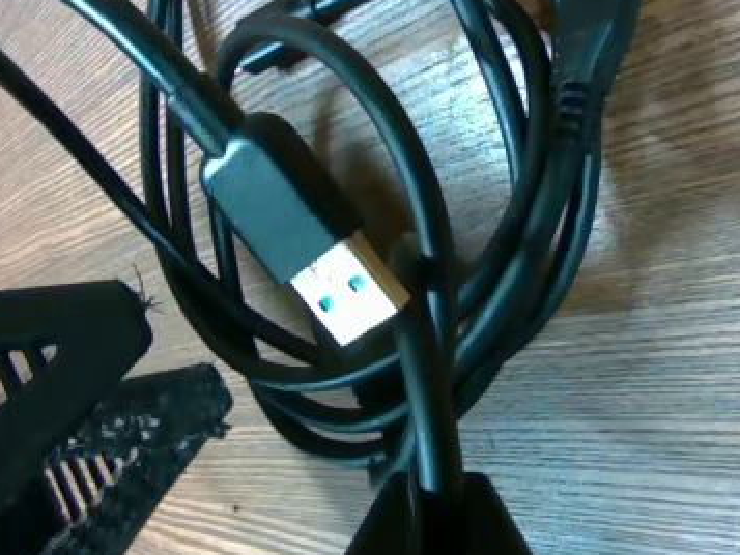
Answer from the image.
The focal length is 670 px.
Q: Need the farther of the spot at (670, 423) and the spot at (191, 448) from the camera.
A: The spot at (191, 448) sits farther back.
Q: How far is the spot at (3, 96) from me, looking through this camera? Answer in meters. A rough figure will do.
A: It's roughly 0.34 metres from the lens.
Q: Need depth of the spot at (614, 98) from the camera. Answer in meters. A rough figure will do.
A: Approximately 0.13 metres.
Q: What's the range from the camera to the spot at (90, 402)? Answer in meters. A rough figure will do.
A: 0.13 metres from the camera.
